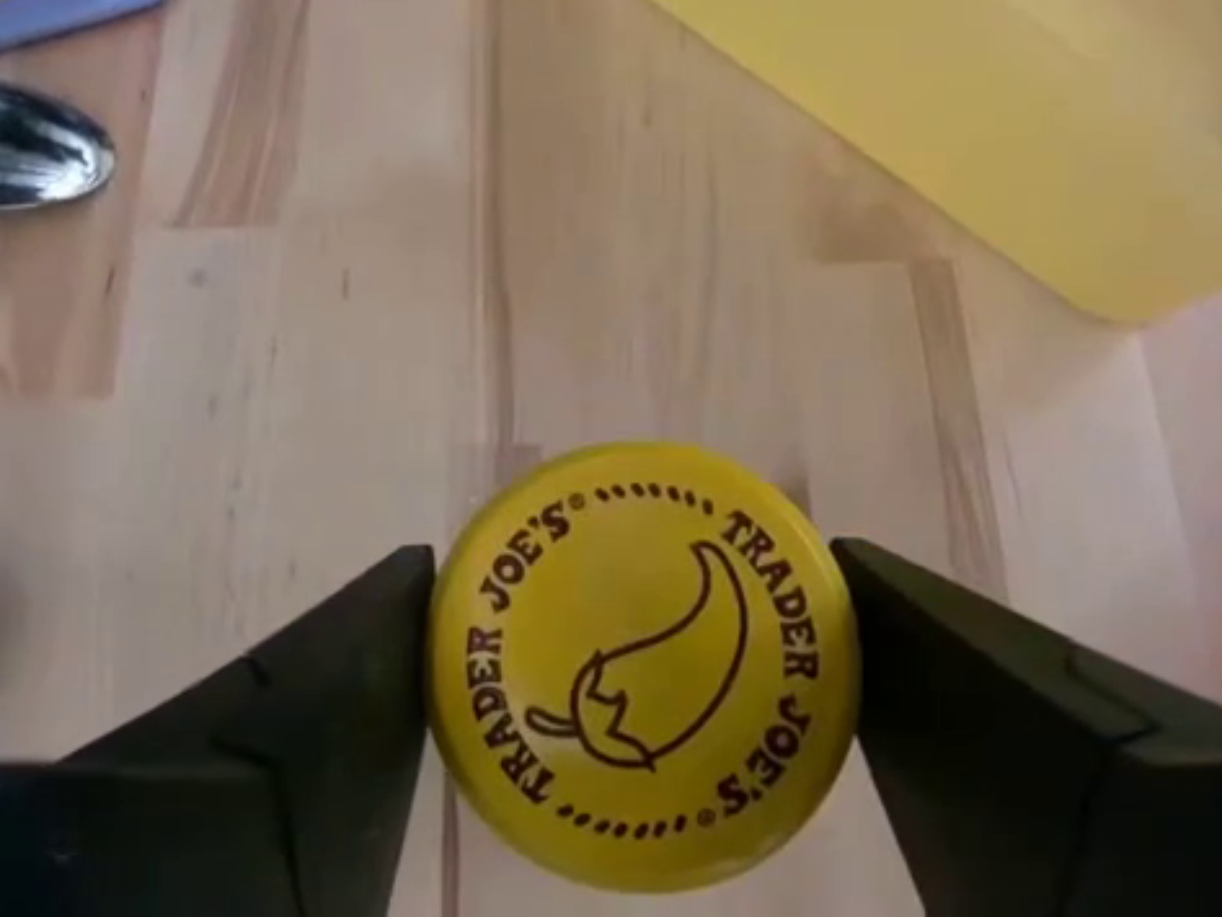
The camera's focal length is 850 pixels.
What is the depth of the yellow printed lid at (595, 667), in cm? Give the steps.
Real span ≈ 4.6 cm
Opposite edges: (430, 667), (859, 667)
Span in pixels = 859 − 430 = 429 px
Depth = focal length × real span ÷ span in pixels = 850 × 4.6 ÷ 429 = 9.1 cm
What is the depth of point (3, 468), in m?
0.212
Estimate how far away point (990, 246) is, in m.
0.220
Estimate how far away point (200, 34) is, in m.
0.247
